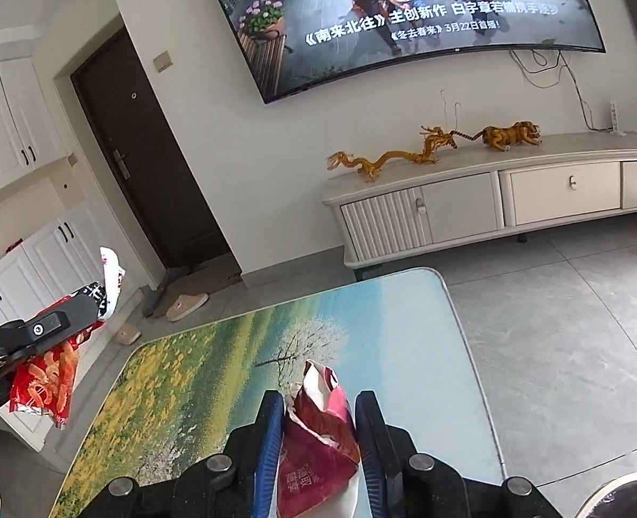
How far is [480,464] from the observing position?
0.193 metres

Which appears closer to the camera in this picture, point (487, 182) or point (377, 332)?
point (377, 332)

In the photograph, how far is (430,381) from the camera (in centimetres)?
28.5

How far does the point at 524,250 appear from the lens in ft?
3.859

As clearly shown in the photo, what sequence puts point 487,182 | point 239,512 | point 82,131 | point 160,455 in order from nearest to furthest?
point 239,512, point 160,455, point 487,182, point 82,131

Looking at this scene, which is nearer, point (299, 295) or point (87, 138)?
point (299, 295)

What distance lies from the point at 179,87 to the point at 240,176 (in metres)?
0.538

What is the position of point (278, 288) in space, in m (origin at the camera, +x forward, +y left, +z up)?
(1.613, 0.199, -0.145)

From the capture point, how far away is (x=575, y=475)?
41.4 cm

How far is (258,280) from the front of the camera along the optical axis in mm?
1711

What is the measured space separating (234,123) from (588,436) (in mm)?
1623

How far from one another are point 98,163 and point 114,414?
2.284m

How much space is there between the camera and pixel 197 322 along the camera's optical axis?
1.625m

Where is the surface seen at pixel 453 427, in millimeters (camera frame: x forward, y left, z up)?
(233, -115, -137)

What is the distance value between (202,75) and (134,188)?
1338 mm

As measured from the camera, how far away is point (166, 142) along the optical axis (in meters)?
2.006

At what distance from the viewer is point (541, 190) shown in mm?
1010

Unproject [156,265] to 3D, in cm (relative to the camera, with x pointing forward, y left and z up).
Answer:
(239.5, 127.7, -1.3)

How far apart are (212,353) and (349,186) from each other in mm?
883

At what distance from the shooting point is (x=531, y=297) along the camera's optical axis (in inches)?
36.91

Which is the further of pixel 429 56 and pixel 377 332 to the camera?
pixel 429 56

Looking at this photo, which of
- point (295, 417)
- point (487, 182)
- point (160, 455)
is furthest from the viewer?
point (487, 182)

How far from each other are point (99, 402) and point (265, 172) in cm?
142.4
